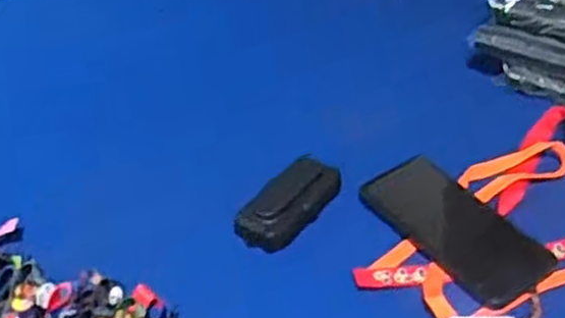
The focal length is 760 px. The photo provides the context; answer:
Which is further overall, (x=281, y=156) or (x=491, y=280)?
(x=281, y=156)

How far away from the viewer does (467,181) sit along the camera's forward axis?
685mm

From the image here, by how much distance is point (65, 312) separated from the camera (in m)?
0.545

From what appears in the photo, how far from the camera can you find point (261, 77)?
35.60 inches

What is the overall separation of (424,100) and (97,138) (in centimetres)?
37.7

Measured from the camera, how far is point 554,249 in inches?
24.41

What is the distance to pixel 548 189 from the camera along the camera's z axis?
0.709m

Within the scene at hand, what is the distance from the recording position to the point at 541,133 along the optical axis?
764mm

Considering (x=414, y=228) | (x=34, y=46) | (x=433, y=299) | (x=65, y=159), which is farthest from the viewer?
(x=34, y=46)

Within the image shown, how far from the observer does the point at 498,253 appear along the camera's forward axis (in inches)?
24.14

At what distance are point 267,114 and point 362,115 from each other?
11.1cm

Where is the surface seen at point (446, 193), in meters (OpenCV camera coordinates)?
(0.142, 0.029, 0.653)

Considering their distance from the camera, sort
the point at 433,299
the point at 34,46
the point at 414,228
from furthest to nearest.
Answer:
the point at 34,46 > the point at 414,228 > the point at 433,299

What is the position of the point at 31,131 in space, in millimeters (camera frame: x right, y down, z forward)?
(-284, -31, 870)

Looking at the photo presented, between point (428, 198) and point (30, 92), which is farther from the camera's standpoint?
point (30, 92)

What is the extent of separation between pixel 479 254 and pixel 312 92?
0.338m

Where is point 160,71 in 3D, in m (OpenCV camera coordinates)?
(-0.148, -0.106, 0.928)

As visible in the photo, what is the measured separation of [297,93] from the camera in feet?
2.905

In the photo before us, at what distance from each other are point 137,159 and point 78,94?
117 mm

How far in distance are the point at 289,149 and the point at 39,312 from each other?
1.307ft

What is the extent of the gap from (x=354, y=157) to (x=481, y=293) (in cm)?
29.5

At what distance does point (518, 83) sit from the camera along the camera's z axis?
2.665ft

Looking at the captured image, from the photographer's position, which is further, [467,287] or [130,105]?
[130,105]
